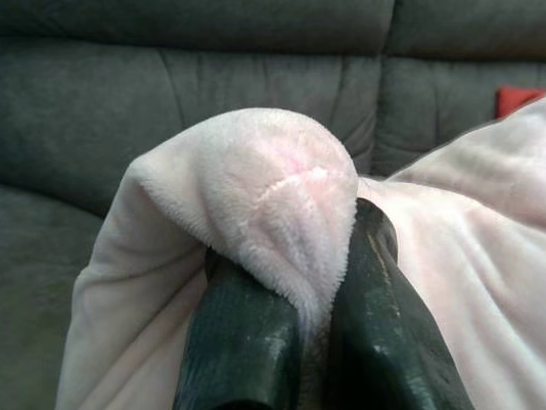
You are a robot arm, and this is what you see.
### Depth estimate for the point at (44, 131), please.
Options: 8.9 inches | 19.7 inches | 13.2 inches | 29.4 inches
19.7 inches

### So is the point at (332, 77) further from the camera than 50 inches, would you say?
Options: Yes | No
No

### At what distance from the camera does the point at (424, 161) appear?
Options: 1.5 inches | 3.1 inches | 6.4 inches
6.4 inches

